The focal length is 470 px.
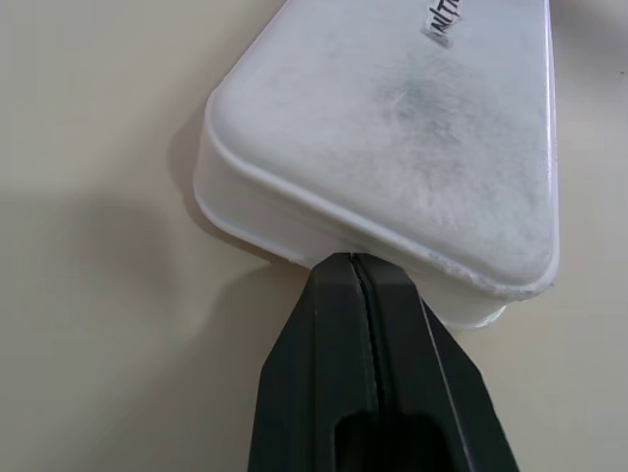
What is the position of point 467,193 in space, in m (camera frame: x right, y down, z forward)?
(0.032, -0.009, 0.097)

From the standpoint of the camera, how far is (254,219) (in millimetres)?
97

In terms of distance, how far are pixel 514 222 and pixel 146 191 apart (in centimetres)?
8.0

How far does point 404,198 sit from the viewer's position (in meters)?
0.091

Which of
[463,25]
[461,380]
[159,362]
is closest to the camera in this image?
[461,380]

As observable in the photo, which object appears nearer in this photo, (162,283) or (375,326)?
(375,326)

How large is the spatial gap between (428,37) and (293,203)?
2.64 inches

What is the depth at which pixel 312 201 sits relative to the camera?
0.089 metres

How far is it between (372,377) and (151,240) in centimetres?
6.0

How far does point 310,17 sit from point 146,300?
2.99 inches

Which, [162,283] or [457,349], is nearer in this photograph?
[457,349]

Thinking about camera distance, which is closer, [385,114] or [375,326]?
[375,326]

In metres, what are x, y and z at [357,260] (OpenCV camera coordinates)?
(0.008, 0.004, 0.086)

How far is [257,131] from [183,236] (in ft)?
0.099

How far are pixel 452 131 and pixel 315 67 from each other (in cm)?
3.4

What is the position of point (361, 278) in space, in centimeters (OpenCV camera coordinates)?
(0.8, 0.7, 7.7)

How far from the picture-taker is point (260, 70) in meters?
0.097

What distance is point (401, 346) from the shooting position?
0.208 feet

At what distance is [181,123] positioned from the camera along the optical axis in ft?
0.385

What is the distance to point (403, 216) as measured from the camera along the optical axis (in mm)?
89

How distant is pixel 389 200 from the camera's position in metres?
0.090

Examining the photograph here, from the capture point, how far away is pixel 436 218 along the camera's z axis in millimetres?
91

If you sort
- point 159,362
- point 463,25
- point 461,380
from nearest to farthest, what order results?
point 461,380, point 159,362, point 463,25
